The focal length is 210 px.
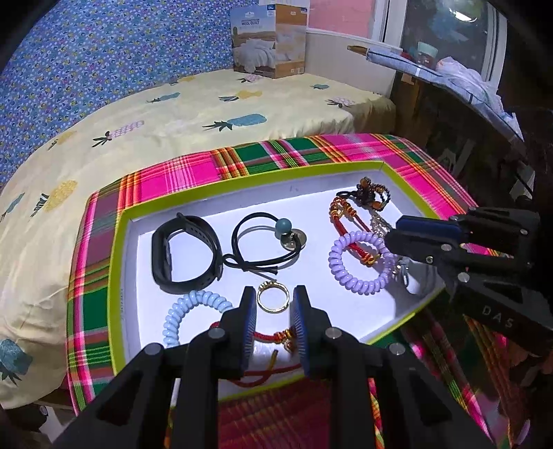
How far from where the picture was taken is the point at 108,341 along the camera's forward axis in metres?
0.11

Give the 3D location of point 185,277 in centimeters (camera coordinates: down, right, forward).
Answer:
(3.0, -6.6, 14.8)

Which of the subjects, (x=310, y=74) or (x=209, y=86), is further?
(x=310, y=74)

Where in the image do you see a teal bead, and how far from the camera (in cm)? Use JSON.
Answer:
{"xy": [283, 226], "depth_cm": 16.7}

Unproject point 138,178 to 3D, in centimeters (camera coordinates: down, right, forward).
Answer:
(-7.4, -16.9, 22.0)

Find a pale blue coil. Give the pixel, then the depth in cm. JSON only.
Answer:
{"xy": [189, 313], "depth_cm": 13.2}

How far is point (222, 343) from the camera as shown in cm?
7.3

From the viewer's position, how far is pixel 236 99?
0.66 meters

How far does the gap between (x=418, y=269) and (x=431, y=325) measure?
5.5 centimetres

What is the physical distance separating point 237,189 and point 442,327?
0.22 m

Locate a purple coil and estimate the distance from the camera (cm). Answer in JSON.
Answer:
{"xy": [359, 259], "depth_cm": 16.8}

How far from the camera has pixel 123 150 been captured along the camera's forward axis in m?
0.42

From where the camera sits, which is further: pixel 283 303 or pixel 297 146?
pixel 297 146

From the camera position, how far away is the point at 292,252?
0.16 metres

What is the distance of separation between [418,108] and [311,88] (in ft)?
1.75

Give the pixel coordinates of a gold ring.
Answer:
[272, 296]

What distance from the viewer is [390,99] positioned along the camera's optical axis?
890 millimetres

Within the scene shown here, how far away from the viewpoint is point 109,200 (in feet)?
0.64

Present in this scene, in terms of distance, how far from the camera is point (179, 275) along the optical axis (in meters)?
0.15

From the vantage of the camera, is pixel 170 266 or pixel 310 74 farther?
pixel 310 74

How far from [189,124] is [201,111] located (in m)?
0.13

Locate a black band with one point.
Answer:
(187,252)
